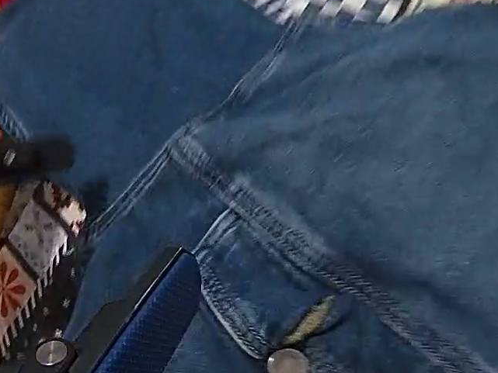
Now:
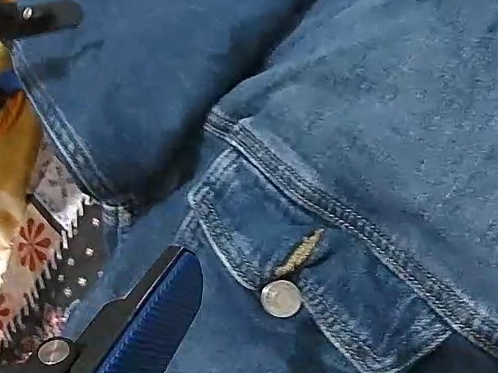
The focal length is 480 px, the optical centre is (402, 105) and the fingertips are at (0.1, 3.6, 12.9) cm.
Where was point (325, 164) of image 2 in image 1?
[333, 232]
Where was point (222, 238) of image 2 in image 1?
[224, 304]
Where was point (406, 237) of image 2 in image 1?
[419, 305]
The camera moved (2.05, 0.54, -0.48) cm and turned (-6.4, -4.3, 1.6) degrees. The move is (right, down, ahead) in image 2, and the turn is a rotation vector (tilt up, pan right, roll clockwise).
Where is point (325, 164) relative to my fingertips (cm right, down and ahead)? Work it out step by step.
In image 1: (333, 232)
Lens distortion: small
With the camera's turn undone = (333, 232) rotated by (6.4, 4.3, -1.6) degrees = (373, 177)
Disparity in x = 373 - 325 = 48 px
Pixels from centre = 373 - 402 = -29 px
Depth = (focal length × move right - pixels from centre × move ahead) / disparity = (480 × 2.05 - (-29) × (-0.48)) / 48 = (984 - 13.92) / 48 = 970.08 / 48 = 20.2 cm
Right of the camera = (x - centre x) × depth / focal length = (325 - 402) × 20.2 / 480 = -3.2 cm
Down from the camera = (y - centre y) × depth / focal length = (164 - 105) × 20.2 / 480 = 2.5 cm
Offset = (right, down, depth) - fingertips = (-3.2, 2.5, 20.2) - (0.1, 3.6, 12.9) = (-3.3, -1.1, 7.3) cm
Between the fingers? no
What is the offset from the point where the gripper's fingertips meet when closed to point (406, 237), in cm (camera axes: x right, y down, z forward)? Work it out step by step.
In image 1: (419, 305)
Lens distortion: large, but it has little effect on this depth
With the camera's turn undone = (419, 305) rotated by (6.4, 4.3, -1.6) degrees = (459, 245)
Disparity in x = 459 - 406 = 53 px
Pixels from centre = 459 - 402 = 57 px
Depth = (focal length × move right - pixels from centre × move ahead) / disparity = (480 × 2.05 - 57 × (-0.48)) / 53 = (984 - (-27.36)) / 53 = 1011.36 / 53 = 19.1 cm
Right of the camera ≈ 0.2 cm
Down from the camera ≈ 5.4 cm
Offset = (right, down, depth) - fingertips = (0.2, 5.4, 19.1) - (0.1, 3.6, 12.9) = (0.1, 1.8, 6.2) cm
Between the fingers? no
